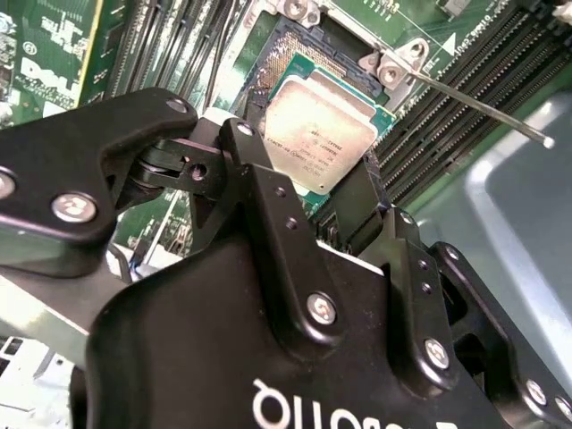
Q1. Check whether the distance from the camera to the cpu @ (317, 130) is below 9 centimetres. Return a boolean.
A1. false

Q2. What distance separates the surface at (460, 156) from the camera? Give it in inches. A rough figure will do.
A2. It's roughly 7 inches from the lens.

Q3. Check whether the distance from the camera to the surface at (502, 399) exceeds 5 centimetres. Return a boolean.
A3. true

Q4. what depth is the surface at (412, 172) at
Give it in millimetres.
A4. Depth: 181 millimetres.

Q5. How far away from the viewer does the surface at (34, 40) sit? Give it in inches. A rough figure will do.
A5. Its depth is about 6 inches.

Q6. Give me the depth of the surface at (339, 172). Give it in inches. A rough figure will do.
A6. Its depth is about 6 inches.

